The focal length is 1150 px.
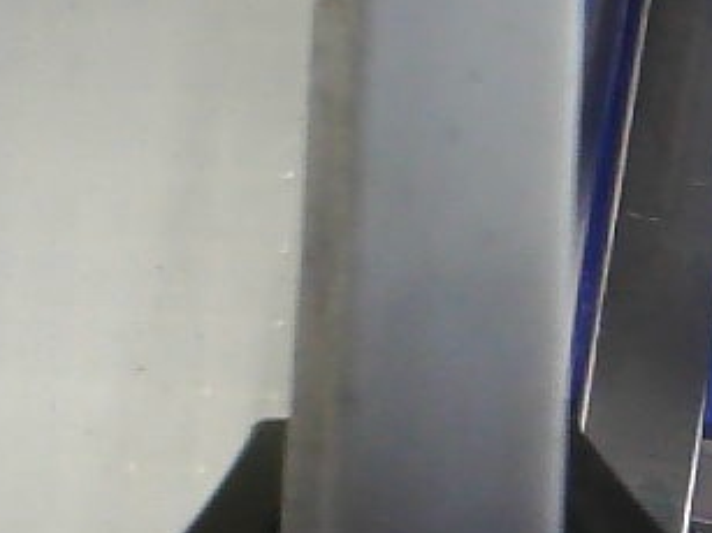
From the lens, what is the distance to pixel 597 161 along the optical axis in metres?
0.325

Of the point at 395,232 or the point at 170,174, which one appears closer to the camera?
the point at 395,232

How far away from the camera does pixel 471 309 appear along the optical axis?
8.0 centimetres

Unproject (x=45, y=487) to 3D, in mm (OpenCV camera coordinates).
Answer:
(-80, 57, 309)

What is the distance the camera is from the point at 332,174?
8.3cm

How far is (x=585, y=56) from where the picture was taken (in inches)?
12.13

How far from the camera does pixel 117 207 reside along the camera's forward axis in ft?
1.001

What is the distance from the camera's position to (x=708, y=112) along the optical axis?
1.070 feet

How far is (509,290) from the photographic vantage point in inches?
3.16

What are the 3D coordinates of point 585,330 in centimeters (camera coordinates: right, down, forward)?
(6.6, 1.8, 32.8)

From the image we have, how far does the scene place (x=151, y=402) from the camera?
0.305 meters

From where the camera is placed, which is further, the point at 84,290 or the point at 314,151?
the point at 84,290

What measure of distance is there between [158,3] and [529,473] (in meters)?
0.245

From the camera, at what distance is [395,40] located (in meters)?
0.080

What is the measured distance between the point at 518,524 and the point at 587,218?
0.253 m

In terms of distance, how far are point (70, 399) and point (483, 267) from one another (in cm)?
24.4

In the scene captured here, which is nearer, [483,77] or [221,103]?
[483,77]

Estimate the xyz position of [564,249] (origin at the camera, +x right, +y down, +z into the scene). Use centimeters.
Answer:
(1.5, -0.1, 8.0)

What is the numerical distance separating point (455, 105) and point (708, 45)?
269 mm

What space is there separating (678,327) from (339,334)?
10.30 inches

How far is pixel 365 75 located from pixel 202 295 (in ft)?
0.743
